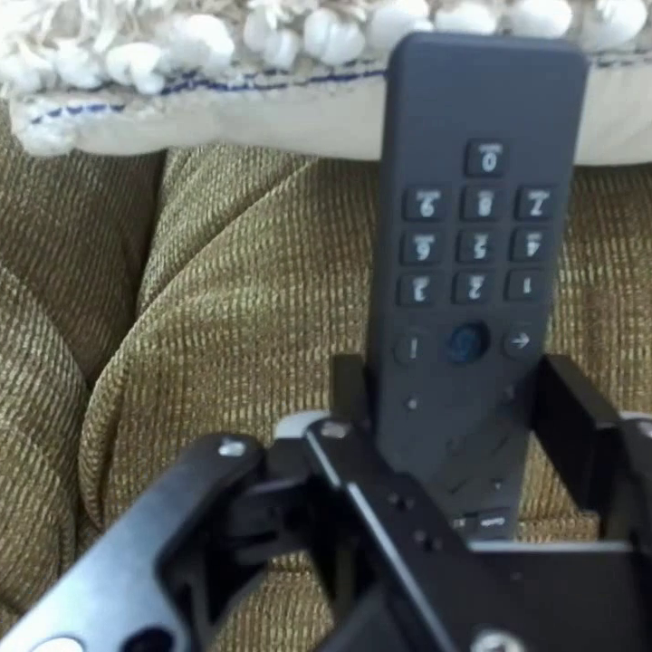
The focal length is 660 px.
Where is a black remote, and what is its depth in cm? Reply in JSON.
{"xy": [484, 91], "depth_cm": 13.9}
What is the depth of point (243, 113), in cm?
20.7
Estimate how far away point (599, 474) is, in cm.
13.1
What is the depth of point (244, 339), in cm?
27.1
